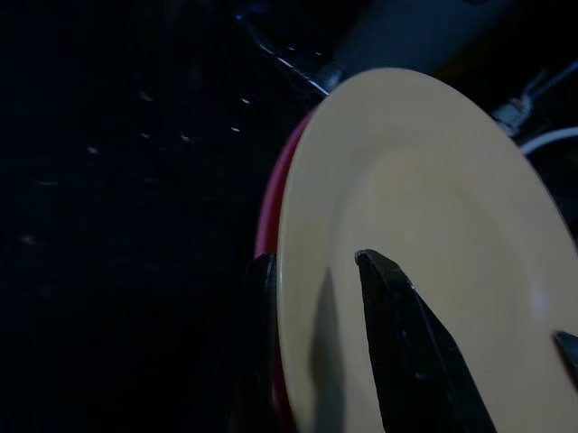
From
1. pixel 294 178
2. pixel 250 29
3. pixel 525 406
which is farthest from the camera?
pixel 250 29

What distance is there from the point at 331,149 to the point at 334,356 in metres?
0.07

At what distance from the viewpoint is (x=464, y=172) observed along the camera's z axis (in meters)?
0.21

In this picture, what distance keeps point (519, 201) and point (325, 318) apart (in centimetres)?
16.6

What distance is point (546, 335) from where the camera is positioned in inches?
7.81

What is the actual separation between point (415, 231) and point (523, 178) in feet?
0.31

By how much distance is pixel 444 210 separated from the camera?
0.20 meters

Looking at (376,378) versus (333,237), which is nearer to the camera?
(376,378)

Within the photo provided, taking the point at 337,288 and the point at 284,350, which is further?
the point at 337,288

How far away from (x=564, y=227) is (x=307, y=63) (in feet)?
0.88

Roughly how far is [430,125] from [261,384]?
17.2 centimetres

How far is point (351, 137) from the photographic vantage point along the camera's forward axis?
0.497 ft

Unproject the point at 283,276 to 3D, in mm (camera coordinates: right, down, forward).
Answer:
(-3, 17, 98)

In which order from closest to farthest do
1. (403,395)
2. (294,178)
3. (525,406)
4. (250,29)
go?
(403,395), (294,178), (525,406), (250,29)

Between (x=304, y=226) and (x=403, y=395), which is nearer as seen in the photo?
(x=403, y=395)

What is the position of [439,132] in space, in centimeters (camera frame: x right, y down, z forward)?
(8.0, -4.4, 20.2)

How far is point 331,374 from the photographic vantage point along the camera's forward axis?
0.11m

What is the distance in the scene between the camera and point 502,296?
200 mm

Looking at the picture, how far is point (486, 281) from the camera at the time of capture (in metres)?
0.20

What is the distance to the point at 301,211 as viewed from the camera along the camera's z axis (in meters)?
0.12

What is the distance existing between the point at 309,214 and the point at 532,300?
0.16 m

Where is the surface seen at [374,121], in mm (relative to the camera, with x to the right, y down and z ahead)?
(36, -41, 166)

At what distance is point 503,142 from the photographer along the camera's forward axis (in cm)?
22.3
